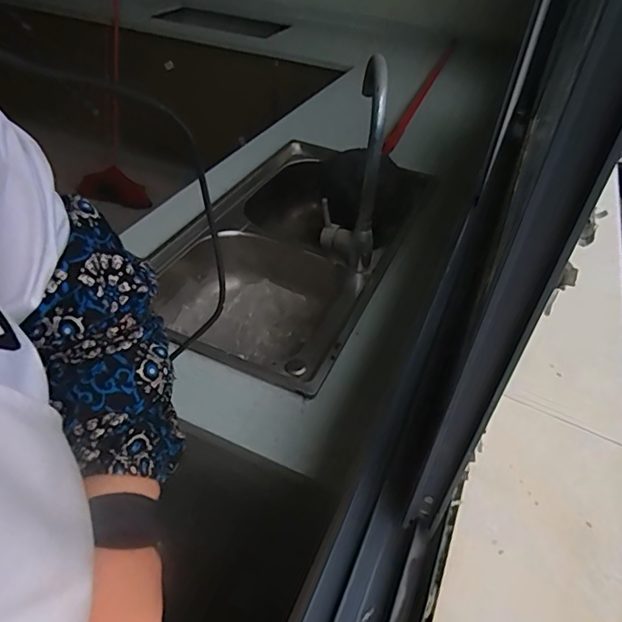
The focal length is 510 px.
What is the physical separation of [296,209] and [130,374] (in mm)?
1051

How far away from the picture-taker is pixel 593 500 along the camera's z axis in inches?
16.65

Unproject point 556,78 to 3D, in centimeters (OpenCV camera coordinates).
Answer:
(42.9, -40.8, 86.9)

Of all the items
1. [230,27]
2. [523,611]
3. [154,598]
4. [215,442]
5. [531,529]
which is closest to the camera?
[154,598]

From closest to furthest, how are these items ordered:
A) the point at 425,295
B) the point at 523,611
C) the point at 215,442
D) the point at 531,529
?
the point at 523,611 → the point at 531,529 → the point at 215,442 → the point at 425,295

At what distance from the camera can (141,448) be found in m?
0.302

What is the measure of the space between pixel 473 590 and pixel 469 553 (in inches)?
0.98

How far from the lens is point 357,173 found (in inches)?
47.53

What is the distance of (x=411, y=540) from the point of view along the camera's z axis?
0.385m

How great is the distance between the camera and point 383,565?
37.5cm

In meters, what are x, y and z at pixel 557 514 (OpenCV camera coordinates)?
(0.195, 0.161, 0.410)

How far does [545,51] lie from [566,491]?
0.744m

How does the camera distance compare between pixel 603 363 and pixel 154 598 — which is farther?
pixel 603 363

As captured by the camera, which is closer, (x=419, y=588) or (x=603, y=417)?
(x=419, y=588)

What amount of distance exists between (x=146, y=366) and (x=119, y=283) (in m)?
0.055

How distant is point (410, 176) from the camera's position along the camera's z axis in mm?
1211

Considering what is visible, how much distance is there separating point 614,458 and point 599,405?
0.057 meters

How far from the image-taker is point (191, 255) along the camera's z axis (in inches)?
41.97

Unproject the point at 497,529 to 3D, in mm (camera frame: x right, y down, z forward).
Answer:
(141, 166, 394)

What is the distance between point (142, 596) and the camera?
0.893 ft

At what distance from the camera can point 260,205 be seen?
4.381 ft

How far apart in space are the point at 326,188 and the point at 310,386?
684 millimetres

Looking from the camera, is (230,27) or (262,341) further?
(230,27)
